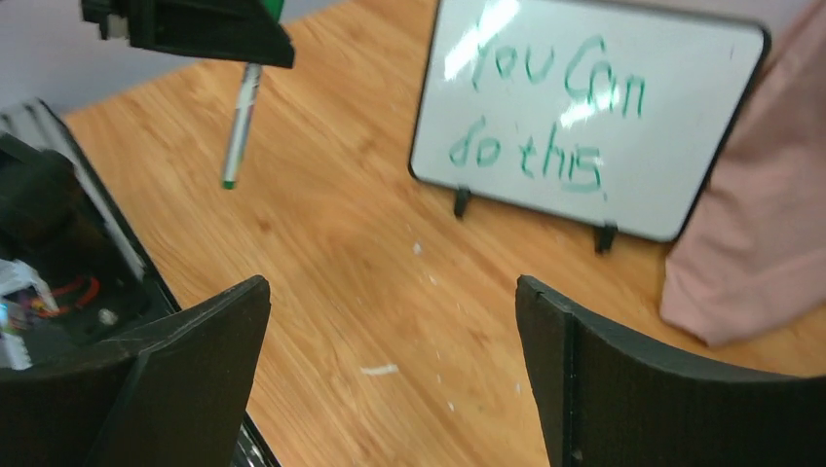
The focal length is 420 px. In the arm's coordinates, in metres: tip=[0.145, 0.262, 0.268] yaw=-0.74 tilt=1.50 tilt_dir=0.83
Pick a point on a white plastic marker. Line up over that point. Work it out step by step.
White plastic marker: pixel (247, 92)
Going straight down, the gripper lands at: (400, 431)
Offset right in the image: about -0.096 m
Offset up in the image: about 0.153 m
Image right, in the arm's axes = (cos(yaw), sin(yaw)) = (cos(-0.74), sin(-0.74)) = (0.738, -0.674)
Image up, in the arm's axes = (-sin(yaw), cos(yaw)) = (0.674, 0.738)
Move = offset right * image right + offset up * image up = -0.096 * (0.738, -0.674) + 0.153 * (0.674, 0.738) = (0.032, 0.178) m
Target = tip + move = (0.145, 0.262) + (0.032, 0.178) = (0.177, 0.440) m
Distance to move = sqrt(0.032^2 + 0.178^2) = 0.181 m
Lined up before moving (within 0.02 m)? 0.181 >= 0.02, so no
